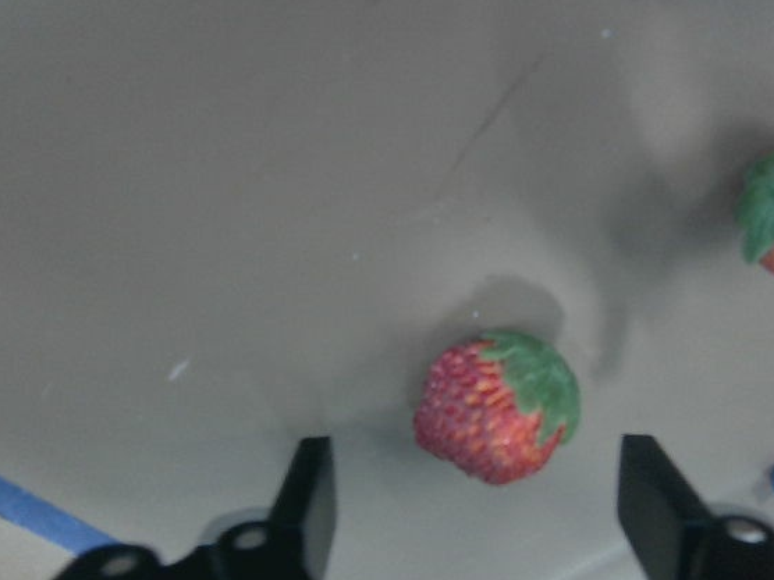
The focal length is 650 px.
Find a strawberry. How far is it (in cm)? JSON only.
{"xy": [501, 402], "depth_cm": 12.9}
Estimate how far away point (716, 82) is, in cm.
12.3
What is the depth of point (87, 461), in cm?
13.8
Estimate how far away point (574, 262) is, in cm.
14.1
